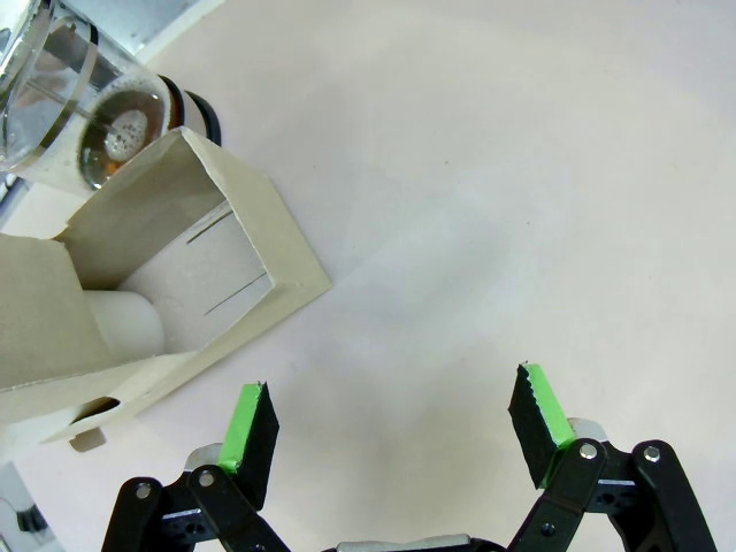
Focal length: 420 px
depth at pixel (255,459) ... 10.9 cm
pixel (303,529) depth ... 23.5 cm
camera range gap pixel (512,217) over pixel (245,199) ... 5.3 cm
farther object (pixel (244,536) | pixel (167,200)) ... Pixel (167,200)
